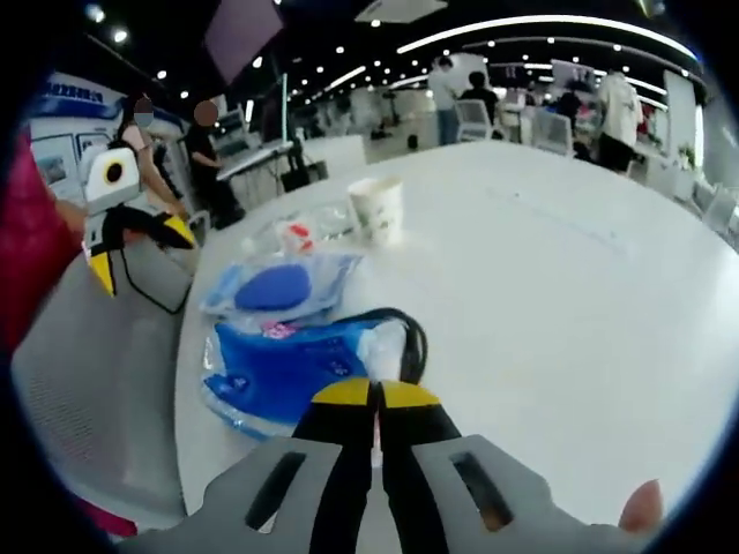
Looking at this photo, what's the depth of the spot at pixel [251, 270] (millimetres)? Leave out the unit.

321

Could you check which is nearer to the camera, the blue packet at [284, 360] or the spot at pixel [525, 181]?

blue packet at [284, 360]

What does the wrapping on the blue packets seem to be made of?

Clear plastic.

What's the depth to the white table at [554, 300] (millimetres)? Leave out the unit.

190

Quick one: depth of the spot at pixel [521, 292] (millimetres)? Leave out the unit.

210

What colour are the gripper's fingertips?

Yellow.

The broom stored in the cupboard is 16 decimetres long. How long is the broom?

16 decimetres.

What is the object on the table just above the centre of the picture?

It is a cup with a printed pattern.

